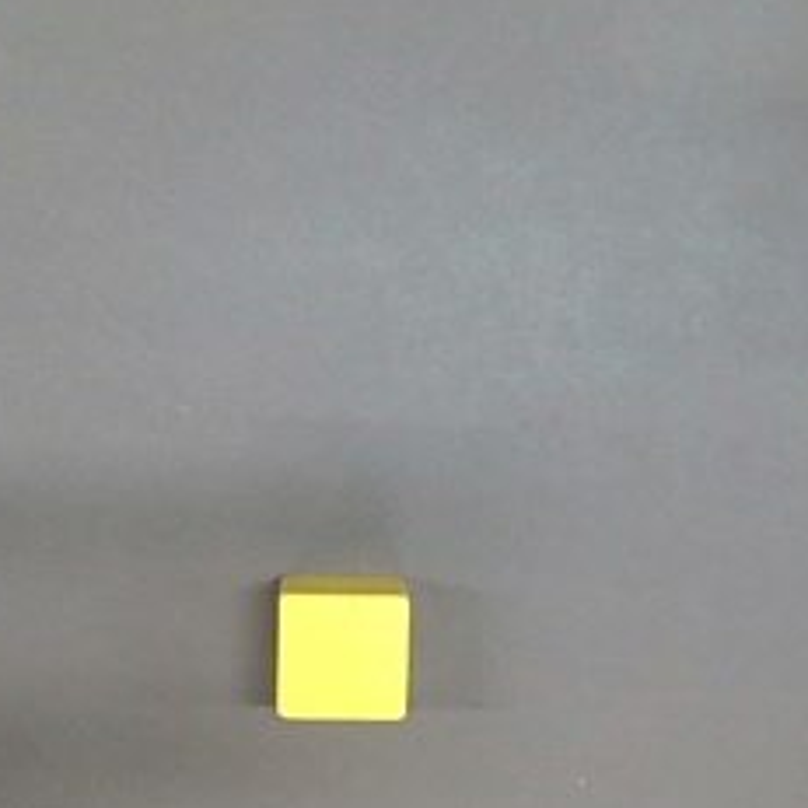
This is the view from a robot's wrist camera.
Input: Tell me the distance from the viewpoint to the yellow block near (341, 624). (in centimetres) Return JSON.
Output: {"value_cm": 51.6}
Input: How wide do my fingers need to spread to hold the yellow block near (341, 624) in centimetres? Return JSON.
Output: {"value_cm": 4.9}
